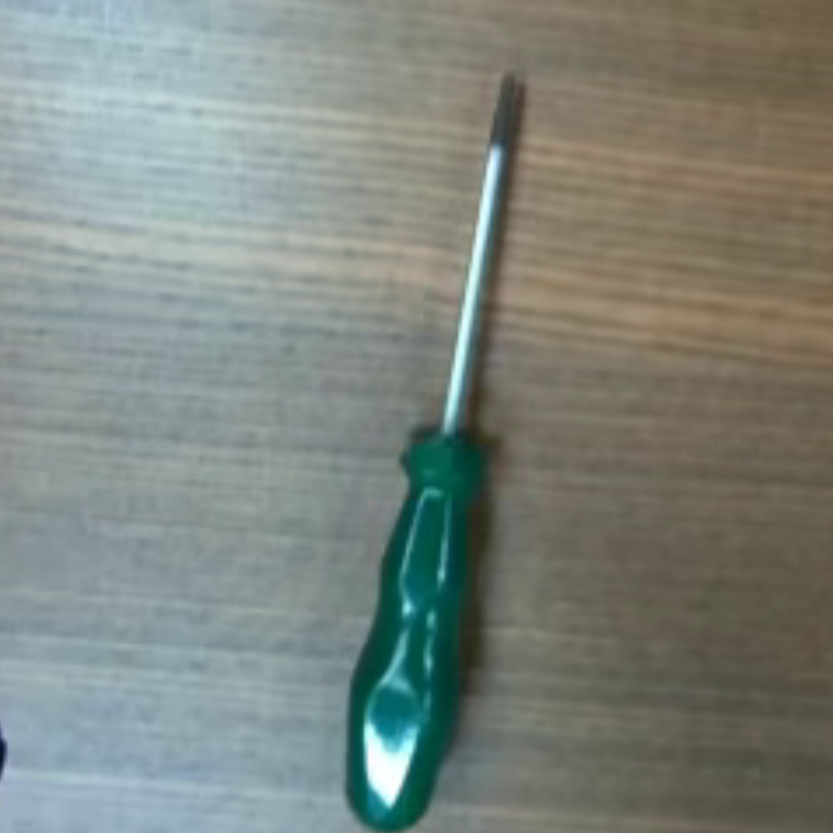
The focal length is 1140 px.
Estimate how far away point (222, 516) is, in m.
0.216
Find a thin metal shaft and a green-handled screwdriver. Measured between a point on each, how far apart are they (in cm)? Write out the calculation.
Thin metal shaft: pixel (509, 92), depth ~ 20.6 cm
Green-handled screwdriver: pixel (407, 663), depth ~ 19.9 cm
Difference in the image plane ~ 10.3 cm
Depth difference = 20.6 - 19.9 = 0.7 cm
Straight-line distance = sqrt(difference in the image plane**2 + depth difference**2) = sqrt(10.3**2 + 0.7**2) = 10.3 cm
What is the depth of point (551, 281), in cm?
20.9
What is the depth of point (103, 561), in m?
0.218
